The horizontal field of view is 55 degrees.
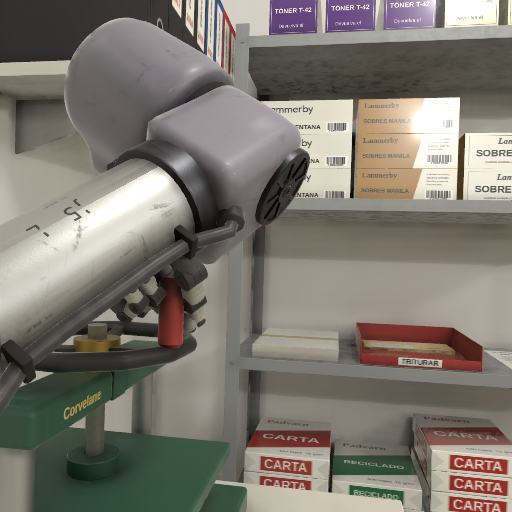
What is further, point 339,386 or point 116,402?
point 339,386

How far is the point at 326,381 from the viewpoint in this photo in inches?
61.47

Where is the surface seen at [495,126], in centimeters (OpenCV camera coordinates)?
(72.1, -39.0, 147.5)

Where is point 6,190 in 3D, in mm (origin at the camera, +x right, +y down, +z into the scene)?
(-447, -117, 877)

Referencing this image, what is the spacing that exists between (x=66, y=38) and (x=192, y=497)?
0.71m

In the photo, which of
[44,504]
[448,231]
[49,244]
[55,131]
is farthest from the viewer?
[448,231]

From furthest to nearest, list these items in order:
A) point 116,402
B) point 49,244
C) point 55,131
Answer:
point 116,402 > point 55,131 > point 49,244

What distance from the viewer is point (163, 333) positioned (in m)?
0.42

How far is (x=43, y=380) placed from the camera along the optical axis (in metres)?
0.42

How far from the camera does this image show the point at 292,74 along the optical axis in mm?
1389

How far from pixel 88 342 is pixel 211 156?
30.9 cm

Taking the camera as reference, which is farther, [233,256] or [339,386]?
[339,386]

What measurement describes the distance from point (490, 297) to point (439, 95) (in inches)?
24.98

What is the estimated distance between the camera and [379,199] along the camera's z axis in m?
1.17

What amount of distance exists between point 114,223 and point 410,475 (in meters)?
1.31

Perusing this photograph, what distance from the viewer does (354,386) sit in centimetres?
154.7

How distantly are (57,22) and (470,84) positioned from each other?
114.3 cm

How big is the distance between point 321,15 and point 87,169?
31.69 inches

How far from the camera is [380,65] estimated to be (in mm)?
1303

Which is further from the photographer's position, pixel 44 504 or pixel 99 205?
pixel 44 504

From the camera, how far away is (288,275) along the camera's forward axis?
5.184 feet

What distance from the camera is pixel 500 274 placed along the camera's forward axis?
1.48 metres

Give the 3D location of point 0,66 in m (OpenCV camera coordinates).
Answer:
(-0.402, -0.298, 0.771)
